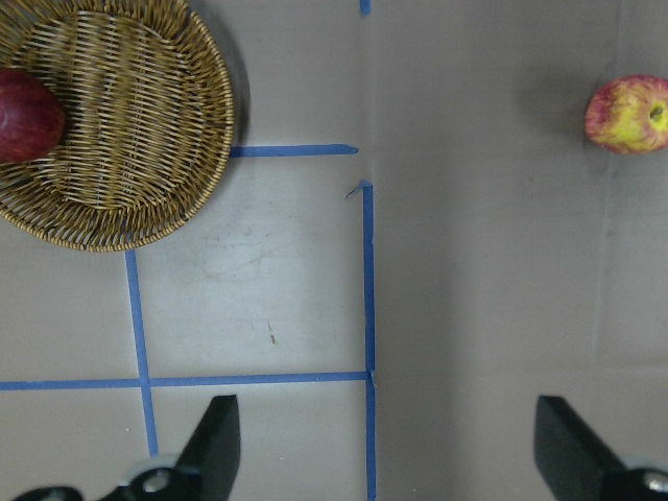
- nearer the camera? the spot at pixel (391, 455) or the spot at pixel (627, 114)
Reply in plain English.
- The spot at pixel (627, 114), by the look of it.
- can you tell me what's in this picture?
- a wicker basket with a dark red round fruit in it sits at the upper left of a grey surface marked with blue tape, with a red and yellow apple at the upper right and two dark gripper fingers at the bottom.
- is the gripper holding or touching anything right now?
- no, the gripper is open and empty.
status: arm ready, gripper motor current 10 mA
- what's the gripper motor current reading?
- 10 mA
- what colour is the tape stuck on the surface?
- the tape is blue.
